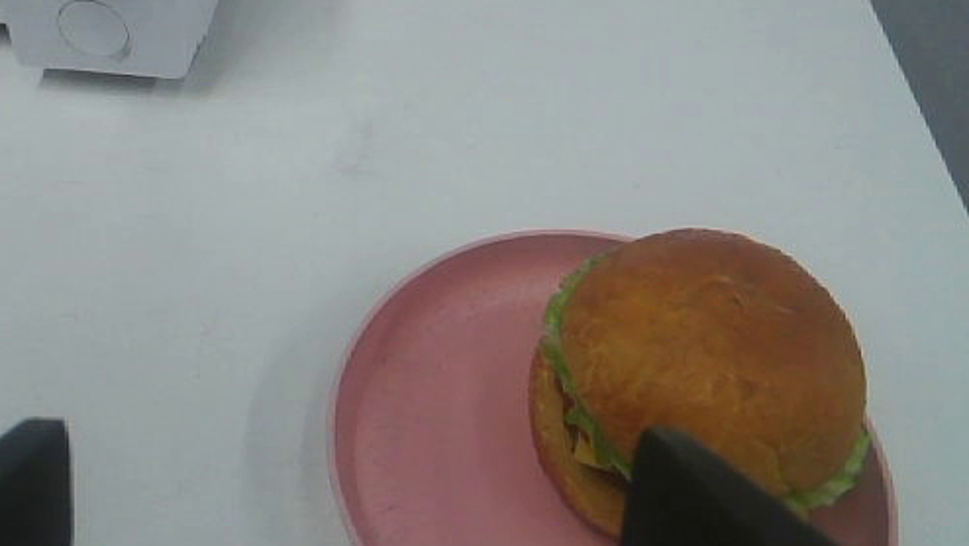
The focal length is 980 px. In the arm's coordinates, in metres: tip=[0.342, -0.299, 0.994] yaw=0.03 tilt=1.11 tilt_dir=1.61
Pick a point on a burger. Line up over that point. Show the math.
Burger: at (705, 376)
Spot straight below the gripper: below the picture
Offset right in the picture ~ 0.110 m
Offset up in the picture ~ 0.117 m
Picture right, in the arm's axes = (cos(yaw), sin(yaw)) = (cos(0.03), sin(0.03)) = (1.000, 0.030)
Picture up, in the arm's axes = (-sin(yaw), cos(yaw)) = (-0.030, 1.000)
Move = offset right * picture right + offset up * picture up = 0.110 * (1.000, 0.030) + 0.117 * (-0.030, 1.000) = (0.106, 0.120) m
Goal = tip + move = (0.342, -0.299) + (0.106, 0.120) = (0.448, -0.179) m
Length of the move = sqrt(0.106**2 + 0.120**2) = 0.160 m
Already lined up (within 0.02 m)? 0.160 >= 0.02, so no
